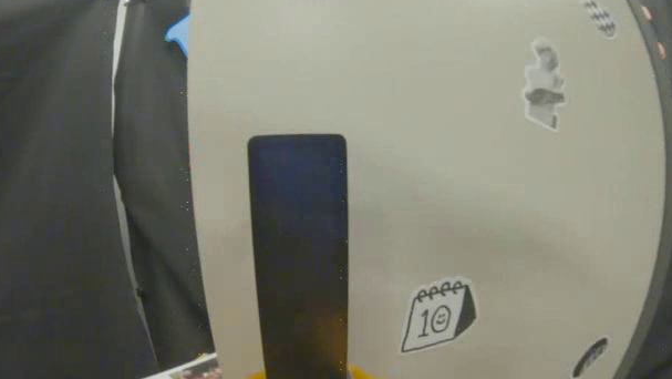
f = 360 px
> Please tell me the depth of the spot at (93, 118) as seen from the camera. No need to be exact. Write numbers in words.
thirty-five inches
> In this image, is the spot at (168, 127) over 50 inches away from the camera? Answer yes or no.
no
> Which one is closer to the lens, the spot at (82, 161) or the spot at (35, 155), in this image?
the spot at (35, 155)
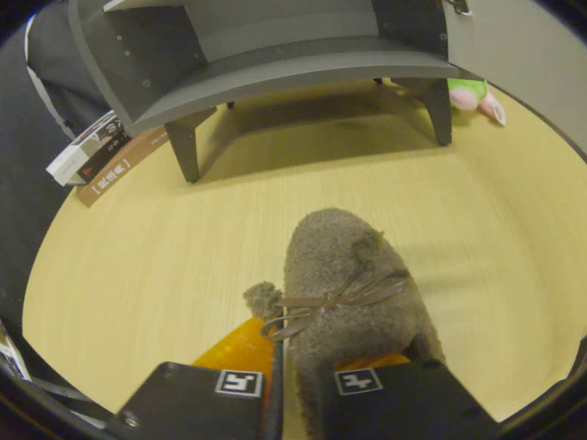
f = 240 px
> Please tell me the depth of the bare wooden floor at (478, 224) as seen from the camera. No need to be exact. Write numbers in words.
seven inches
> In this image, is the shoe cabinet at (269, 37) over 6.9 inches away from the camera? Answer yes or no.
yes
> Which one is closer to the lens, the spot at (167, 263) or the spot at (88, 238), in this image?
the spot at (167, 263)
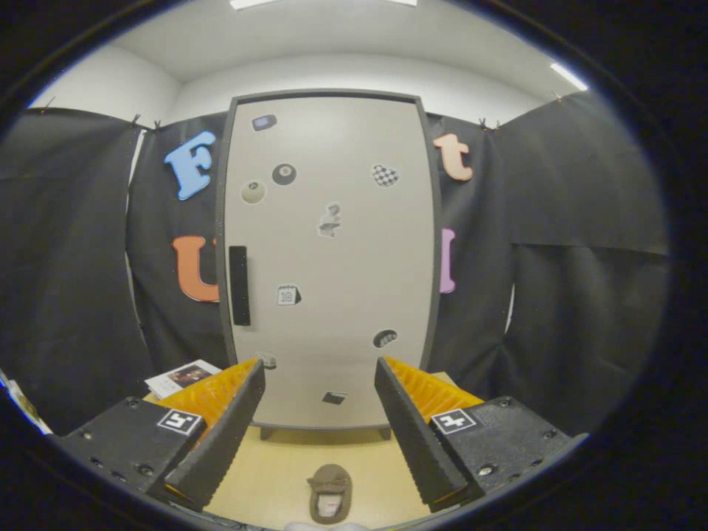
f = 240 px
> Please tell me the depth of the spot at (495, 185) as seen from the camera. No need to be exact. Write numbers in words.
thirty-seven inches
> In this image, is the spot at (238, 228) over 7 inches away from the camera? Answer yes or no.
yes
> Which one is closer to the lens, the spot at (139, 293) or the spot at (303, 216), in this image?
the spot at (303, 216)
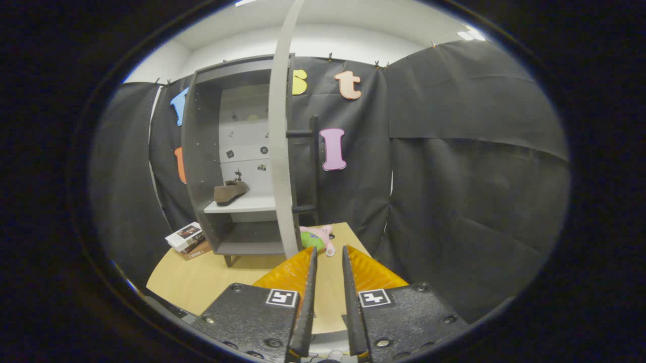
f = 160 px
> Please tell me the depth of the grey shoe cabinet at (202, 166) as seen from the camera. No need to be exact. Write numbers in words.
twenty inches
> In this image, is the wooden table at (212, 280) over 40 inches away from the camera? Answer yes or no.
no
> Which one is closer to the lens, the spot at (327, 70) or the brown shoe at (230, 192), in this image?
the brown shoe at (230, 192)
